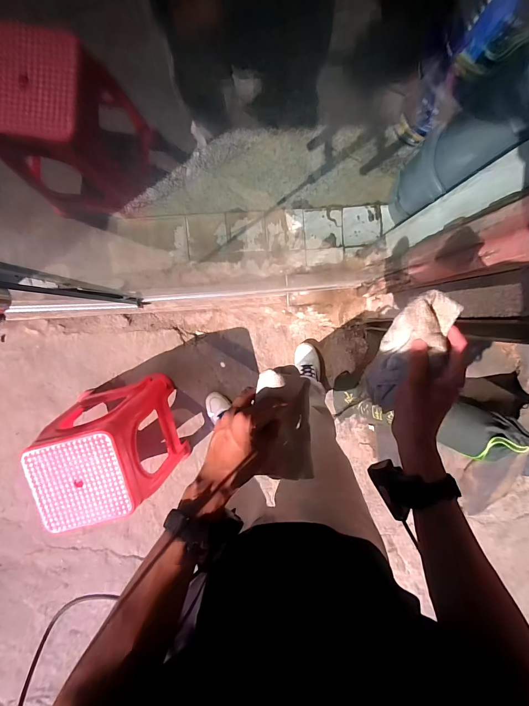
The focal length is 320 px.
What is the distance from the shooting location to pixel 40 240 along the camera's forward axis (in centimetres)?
124.4

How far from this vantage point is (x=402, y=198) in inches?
44.27

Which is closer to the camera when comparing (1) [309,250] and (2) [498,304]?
(2) [498,304]

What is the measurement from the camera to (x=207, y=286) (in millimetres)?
1234

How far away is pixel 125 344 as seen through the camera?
4.072 ft

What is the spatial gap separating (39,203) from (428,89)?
1388mm

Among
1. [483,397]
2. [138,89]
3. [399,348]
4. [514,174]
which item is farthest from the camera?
[138,89]

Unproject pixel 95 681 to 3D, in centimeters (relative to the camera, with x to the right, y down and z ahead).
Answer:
(-14.5, 28.3, 27.8)

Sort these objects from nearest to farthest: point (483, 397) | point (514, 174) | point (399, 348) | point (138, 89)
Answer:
point (399, 348) → point (514, 174) → point (483, 397) → point (138, 89)

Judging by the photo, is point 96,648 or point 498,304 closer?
point 96,648

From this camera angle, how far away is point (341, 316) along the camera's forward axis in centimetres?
125.7

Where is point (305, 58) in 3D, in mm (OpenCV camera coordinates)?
(137, -988, 1084)

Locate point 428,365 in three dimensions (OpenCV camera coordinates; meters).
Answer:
(0.199, 0.015, 0.391)

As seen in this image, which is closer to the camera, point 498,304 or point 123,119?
point 498,304

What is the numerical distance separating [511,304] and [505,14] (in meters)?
0.704

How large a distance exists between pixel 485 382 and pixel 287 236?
2.694ft

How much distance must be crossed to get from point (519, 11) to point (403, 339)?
883 millimetres

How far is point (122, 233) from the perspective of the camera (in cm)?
119.1

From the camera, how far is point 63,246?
1309 mm

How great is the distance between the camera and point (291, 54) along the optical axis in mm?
1079

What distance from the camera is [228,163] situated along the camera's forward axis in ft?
3.927

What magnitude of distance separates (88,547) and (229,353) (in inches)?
38.82

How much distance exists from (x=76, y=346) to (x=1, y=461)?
505 millimetres
